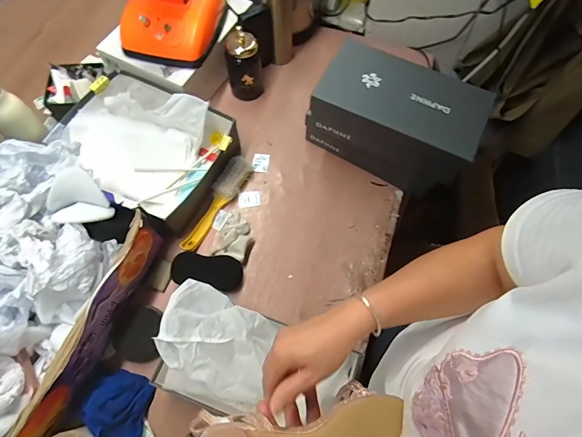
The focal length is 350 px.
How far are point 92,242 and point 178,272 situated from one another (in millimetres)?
162

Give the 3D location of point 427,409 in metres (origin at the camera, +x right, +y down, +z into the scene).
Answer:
(0.122, 0.169, 0.304)

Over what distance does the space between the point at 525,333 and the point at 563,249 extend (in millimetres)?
69

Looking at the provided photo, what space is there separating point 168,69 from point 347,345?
0.661 metres

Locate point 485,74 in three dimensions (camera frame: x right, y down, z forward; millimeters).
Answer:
(482, -357, 845)

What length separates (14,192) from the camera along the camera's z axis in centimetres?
54.4

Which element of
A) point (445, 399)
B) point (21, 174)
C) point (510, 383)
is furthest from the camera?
point (21, 174)

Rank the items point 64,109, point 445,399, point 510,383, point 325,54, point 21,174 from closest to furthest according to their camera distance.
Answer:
point 510,383, point 445,399, point 21,174, point 64,109, point 325,54

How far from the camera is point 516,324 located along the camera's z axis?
0.253 m

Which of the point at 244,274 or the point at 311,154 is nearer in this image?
the point at 244,274

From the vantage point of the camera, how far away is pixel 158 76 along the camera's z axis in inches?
28.62

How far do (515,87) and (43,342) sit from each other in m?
1.077

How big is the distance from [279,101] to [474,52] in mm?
505

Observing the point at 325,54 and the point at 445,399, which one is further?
the point at 325,54

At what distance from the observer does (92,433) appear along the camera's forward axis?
539mm

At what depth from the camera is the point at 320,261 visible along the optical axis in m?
0.692

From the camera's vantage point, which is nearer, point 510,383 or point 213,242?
point 510,383

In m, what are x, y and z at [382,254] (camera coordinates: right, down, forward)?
(0.186, 0.072, 0.694)

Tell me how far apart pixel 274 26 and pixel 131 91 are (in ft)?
1.156

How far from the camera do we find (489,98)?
1.934 ft

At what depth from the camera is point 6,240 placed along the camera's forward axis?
1.751ft

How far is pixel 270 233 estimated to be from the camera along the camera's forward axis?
71.3cm

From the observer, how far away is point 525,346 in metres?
0.234
